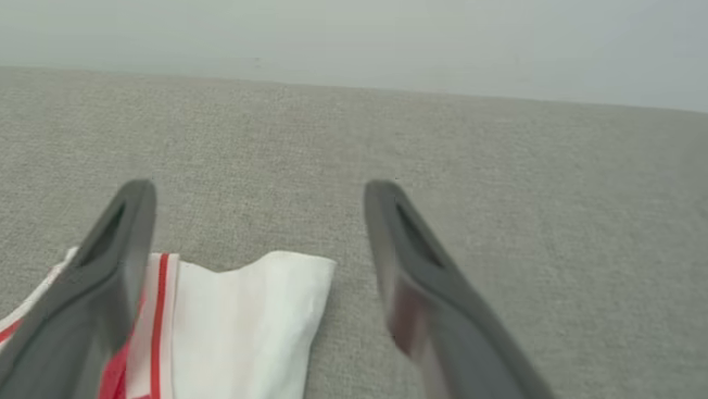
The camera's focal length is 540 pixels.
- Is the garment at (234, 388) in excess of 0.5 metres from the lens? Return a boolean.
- false
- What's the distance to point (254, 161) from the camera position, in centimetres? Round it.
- Approximately 32 centimetres.
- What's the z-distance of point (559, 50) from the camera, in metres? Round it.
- The camera is 0.57 metres from point (559, 50).
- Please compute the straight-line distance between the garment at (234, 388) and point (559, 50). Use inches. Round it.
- roughly 20 inches
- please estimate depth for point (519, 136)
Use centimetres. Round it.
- It's roughly 38 centimetres from the lens.
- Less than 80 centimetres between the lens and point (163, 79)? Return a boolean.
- true
